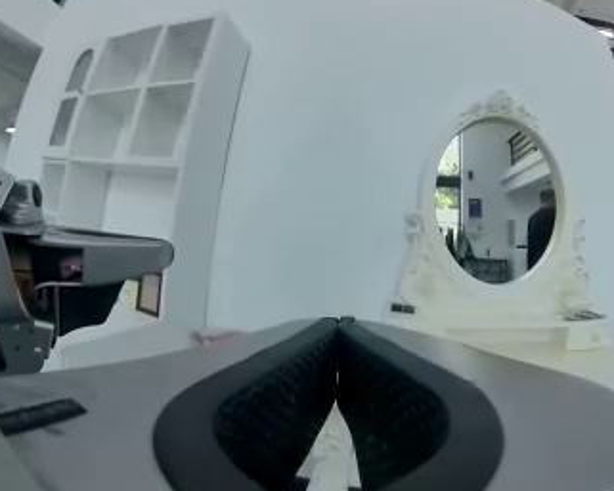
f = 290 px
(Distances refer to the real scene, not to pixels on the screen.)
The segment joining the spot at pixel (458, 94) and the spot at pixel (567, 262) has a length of 714 mm.
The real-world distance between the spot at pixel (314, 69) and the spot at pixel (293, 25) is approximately 284 mm.
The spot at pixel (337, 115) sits 998 mm from the camera.
